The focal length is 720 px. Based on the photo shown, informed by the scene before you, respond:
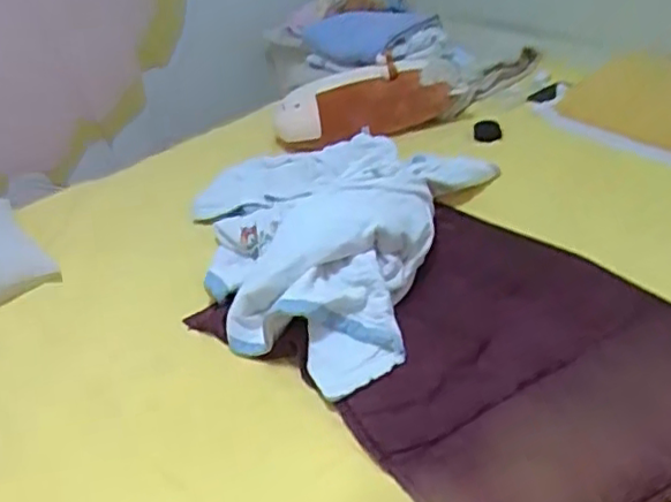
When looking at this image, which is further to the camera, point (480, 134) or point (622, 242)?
point (480, 134)

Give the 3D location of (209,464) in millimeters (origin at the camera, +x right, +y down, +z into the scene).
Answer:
(-220, 372, 1246)

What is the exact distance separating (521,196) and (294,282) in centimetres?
71.1

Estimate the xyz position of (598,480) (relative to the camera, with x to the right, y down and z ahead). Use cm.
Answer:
(37.5, 32.8, 101.9)

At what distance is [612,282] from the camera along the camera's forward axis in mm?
1363

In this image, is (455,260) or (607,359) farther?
(455,260)

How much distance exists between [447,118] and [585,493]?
1.281m

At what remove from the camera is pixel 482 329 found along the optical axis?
129.7 cm

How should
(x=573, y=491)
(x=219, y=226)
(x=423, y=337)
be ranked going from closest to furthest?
(x=573, y=491), (x=423, y=337), (x=219, y=226)

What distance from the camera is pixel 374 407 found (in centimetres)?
120.0

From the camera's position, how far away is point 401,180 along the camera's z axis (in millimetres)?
1583

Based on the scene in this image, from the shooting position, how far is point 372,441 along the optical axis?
1130 millimetres

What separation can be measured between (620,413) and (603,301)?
27.1cm

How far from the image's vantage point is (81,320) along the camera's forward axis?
1575 mm

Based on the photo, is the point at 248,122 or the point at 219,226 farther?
the point at 248,122

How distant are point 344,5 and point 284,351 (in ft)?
4.943

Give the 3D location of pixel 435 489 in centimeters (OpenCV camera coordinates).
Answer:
(14.7, 35.3, 105.6)

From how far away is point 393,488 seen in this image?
3.516 ft

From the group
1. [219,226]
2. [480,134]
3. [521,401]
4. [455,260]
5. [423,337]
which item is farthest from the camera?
[480,134]

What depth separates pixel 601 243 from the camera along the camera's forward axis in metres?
1.609

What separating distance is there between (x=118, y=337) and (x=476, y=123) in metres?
1.116

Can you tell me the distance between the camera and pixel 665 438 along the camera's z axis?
107.7cm

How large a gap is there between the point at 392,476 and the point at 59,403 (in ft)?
2.583
